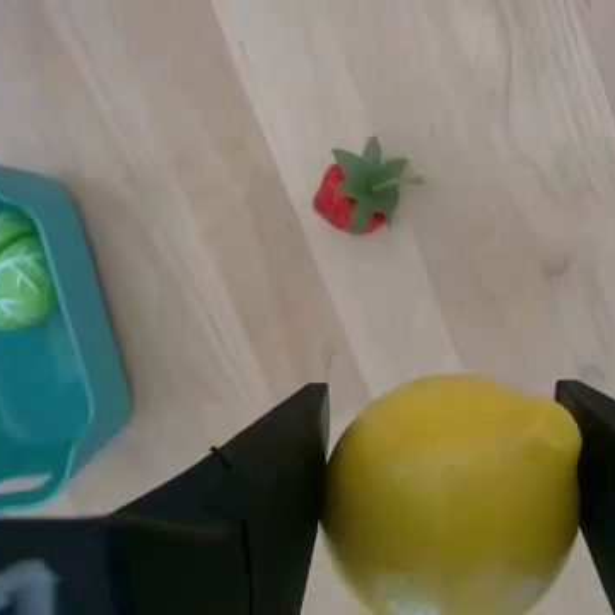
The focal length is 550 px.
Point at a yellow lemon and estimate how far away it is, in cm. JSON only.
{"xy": [451, 496], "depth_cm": 7.8}
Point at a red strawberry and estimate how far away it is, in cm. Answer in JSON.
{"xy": [357, 197], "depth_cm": 21.4}
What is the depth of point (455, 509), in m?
0.078
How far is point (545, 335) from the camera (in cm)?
24.1
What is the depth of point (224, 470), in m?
0.069
